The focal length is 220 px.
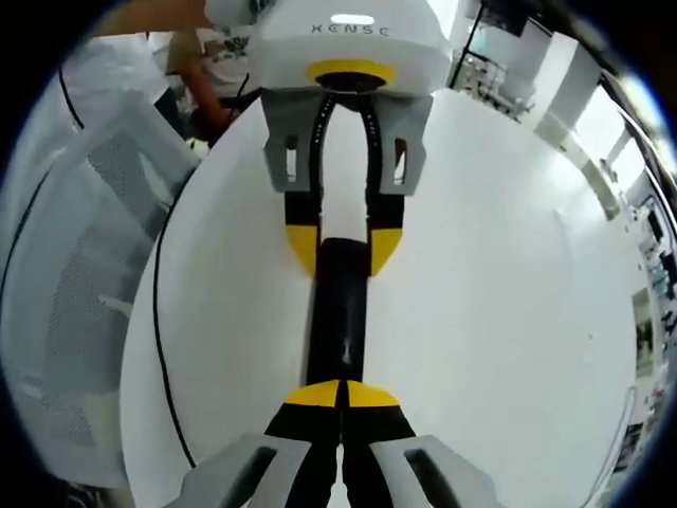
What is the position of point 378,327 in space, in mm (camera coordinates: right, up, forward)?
(28, -41, 162)

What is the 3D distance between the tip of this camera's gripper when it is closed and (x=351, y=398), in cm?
4.7

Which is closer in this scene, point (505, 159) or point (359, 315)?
point (359, 315)

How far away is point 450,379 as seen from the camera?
148mm

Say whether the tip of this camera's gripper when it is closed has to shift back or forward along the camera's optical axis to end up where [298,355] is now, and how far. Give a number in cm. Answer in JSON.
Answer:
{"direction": "forward", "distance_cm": 2.3}

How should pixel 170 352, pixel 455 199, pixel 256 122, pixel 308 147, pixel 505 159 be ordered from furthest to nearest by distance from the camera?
pixel 505 159
pixel 256 122
pixel 455 199
pixel 170 352
pixel 308 147

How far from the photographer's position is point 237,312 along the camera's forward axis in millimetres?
158

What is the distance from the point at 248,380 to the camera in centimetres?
13.9

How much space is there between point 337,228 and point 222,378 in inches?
6.13

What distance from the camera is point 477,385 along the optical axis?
145mm

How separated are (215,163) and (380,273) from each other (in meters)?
0.234

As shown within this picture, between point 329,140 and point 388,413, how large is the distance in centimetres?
28.1

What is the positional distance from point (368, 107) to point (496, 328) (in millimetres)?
203

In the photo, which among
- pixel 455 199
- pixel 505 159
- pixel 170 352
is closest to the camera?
pixel 170 352

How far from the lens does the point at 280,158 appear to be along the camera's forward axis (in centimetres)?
10.9

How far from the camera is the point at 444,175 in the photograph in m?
0.237

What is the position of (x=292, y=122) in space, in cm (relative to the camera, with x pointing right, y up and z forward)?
(-2.5, 7.8, 9.6)

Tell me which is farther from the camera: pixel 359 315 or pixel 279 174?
pixel 359 315

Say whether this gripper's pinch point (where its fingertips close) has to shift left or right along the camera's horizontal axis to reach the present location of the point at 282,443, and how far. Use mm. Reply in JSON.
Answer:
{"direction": "left", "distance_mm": 28}

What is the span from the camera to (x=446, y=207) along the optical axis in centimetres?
21.4

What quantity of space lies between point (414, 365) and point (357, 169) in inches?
7.83

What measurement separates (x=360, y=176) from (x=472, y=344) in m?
0.196

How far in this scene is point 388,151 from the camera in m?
0.106

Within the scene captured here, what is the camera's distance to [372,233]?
136 millimetres

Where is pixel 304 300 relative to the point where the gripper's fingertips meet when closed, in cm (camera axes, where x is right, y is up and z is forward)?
(-3.8, 3.5, 3.8)

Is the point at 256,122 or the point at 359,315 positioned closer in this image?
the point at 359,315

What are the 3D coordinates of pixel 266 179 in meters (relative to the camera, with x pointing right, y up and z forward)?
(-0.077, 0.098, 0.212)
